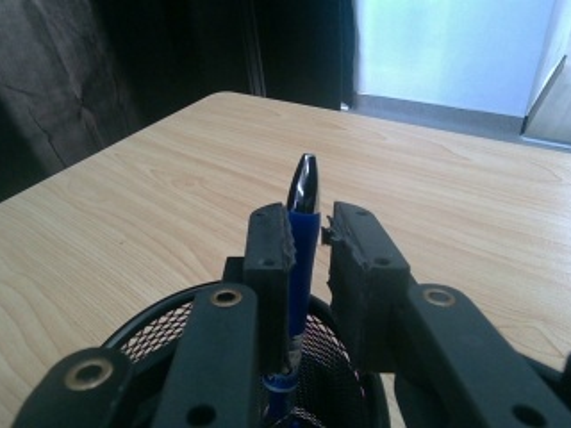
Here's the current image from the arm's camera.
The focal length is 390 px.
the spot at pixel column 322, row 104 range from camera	148.2 cm
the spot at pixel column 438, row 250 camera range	27.2 cm
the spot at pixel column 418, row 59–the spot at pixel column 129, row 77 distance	114.6 cm
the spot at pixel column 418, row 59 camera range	162.2 cm
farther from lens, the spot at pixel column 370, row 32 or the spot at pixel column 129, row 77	the spot at pixel column 370, row 32
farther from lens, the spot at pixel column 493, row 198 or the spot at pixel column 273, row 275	the spot at pixel column 493, row 198
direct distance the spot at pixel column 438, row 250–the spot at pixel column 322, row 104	128.9 cm
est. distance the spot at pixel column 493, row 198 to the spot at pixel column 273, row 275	28.9 cm
